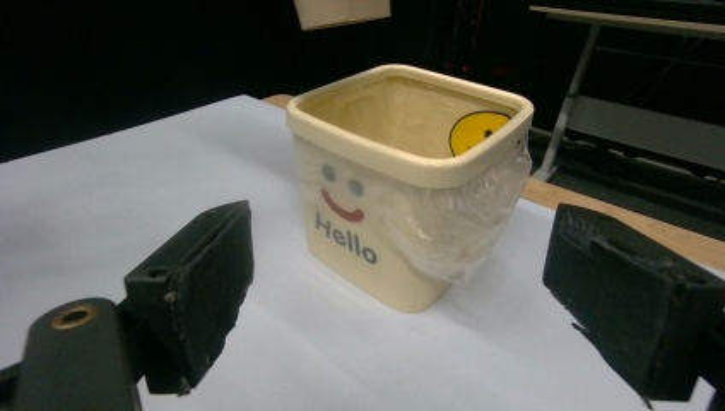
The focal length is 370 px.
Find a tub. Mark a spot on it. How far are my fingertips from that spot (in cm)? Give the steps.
Where the fingertips would meet: pixel (390, 234), depth ≈ 11.2 cm
Tub: pixel (402, 180), depth ≈ 23.5 cm
Ahead = object depth - fingertip depth = 23.5 - 11.2 = 12.3 cm
Right of the fingertips ≈ 1.7 cm
Down from the fingertips ≈ -2.5 cm
Straight-line distance = √(ahead² + right² + down²) = √(12.3² + 1.7² + (-2.5)²) = 12.7 cm
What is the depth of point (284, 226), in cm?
40.2
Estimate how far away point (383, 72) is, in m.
0.36
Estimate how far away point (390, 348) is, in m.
0.28
